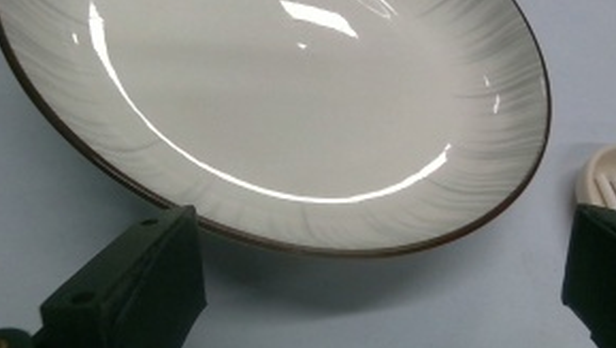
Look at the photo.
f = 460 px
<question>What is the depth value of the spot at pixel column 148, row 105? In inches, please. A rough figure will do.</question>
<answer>That's 6 in.</answer>
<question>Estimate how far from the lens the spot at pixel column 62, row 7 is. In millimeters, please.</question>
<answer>Estimated at 147 mm.</answer>
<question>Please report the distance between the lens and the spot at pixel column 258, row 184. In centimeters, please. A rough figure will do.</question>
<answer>About 15 cm.</answer>
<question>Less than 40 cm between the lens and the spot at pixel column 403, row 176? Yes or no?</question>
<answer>yes</answer>
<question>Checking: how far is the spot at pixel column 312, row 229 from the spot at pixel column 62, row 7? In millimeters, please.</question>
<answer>Around 101 mm.</answer>
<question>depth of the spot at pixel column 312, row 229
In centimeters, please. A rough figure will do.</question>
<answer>Roughly 14 cm from the viewpoint.</answer>
